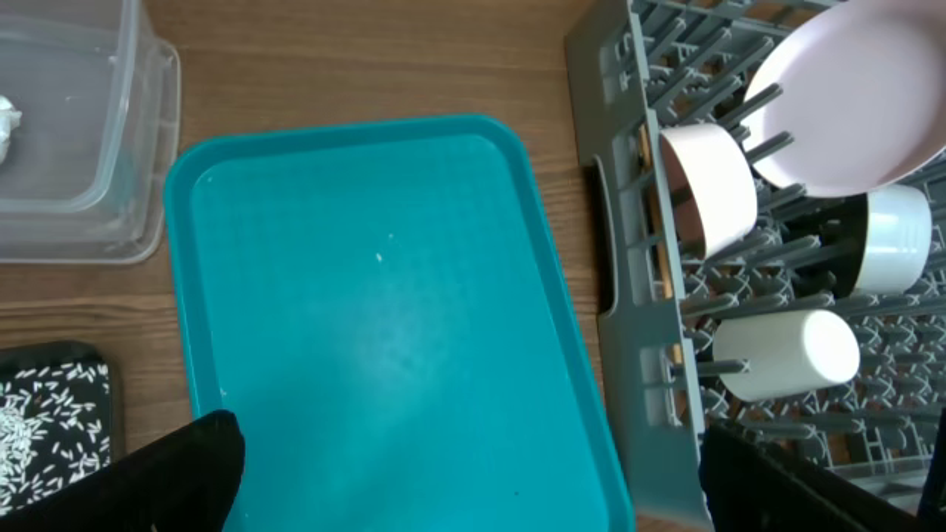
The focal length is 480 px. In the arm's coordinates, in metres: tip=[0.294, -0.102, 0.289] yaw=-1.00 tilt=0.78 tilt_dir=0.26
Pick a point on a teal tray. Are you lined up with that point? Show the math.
Teal tray: pixel (386, 348)
Spot straight below the gripper: (359, 413)
Offset right in the image ≈ 0.018 m
Offset up in the image ≈ 0.050 m
Image right, in the arm's axes = (cos(yaw), sin(yaw)) = (cos(-1.00), sin(-1.00)) = (0.540, -0.841)
Image up, in the arm's axes = (-sin(yaw), cos(yaw)) = (0.841, 0.540)
Move = offset right × image right + offset up × image up = 0.018 × (0.540, -0.841) + 0.050 × (0.841, 0.540) = (0.052, 0.012) m
New position = tip + move = (0.294, -0.102) + (0.052, 0.012) = (0.346, -0.090) m
Length of the move = √(0.052² + 0.012²) = 0.053 m
Lined up (within 0.02 m)? 0.053 ≥ 0.02, so no
